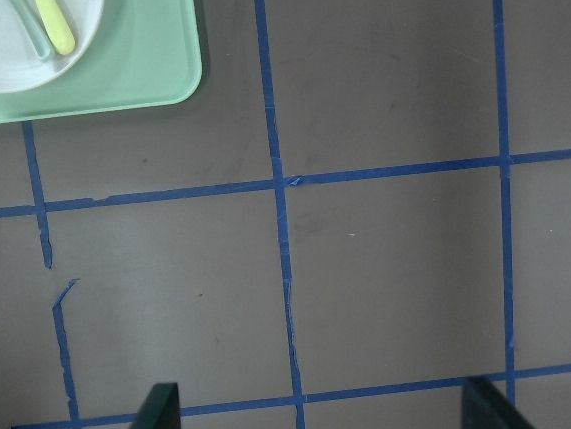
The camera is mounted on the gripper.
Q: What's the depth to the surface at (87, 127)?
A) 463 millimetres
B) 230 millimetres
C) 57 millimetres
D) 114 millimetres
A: A) 463 millimetres
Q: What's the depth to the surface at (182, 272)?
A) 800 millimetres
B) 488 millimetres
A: B) 488 millimetres
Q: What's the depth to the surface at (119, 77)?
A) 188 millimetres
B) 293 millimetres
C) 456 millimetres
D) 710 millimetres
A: C) 456 millimetres
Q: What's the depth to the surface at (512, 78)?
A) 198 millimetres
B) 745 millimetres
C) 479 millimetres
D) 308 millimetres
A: C) 479 millimetres
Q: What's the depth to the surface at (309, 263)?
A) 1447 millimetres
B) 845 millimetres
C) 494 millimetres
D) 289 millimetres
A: C) 494 millimetres
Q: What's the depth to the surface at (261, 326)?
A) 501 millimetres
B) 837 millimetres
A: A) 501 millimetres
